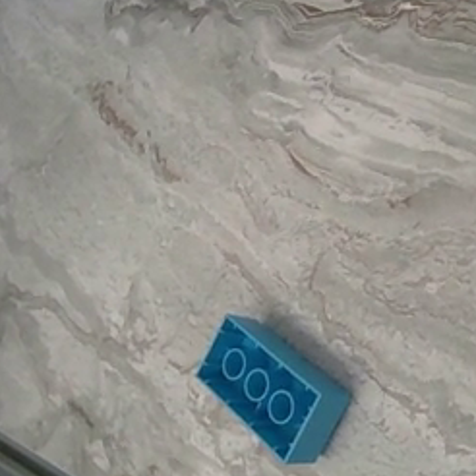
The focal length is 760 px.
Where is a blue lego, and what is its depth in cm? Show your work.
Position in the image: (293, 407)
Opposite edges: (244, 422), (298, 354)
Apparent span = √((298 − 244)² + (422 − 354)²) = 87 px
Real span ≈ 3.6 cm
Distance = focal length × real span ÷ apparent span = 760 × 3.6 ÷ 87 = 31.4 cm
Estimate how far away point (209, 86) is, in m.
0.409
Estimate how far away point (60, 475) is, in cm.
40.6
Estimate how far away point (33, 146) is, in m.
0.508
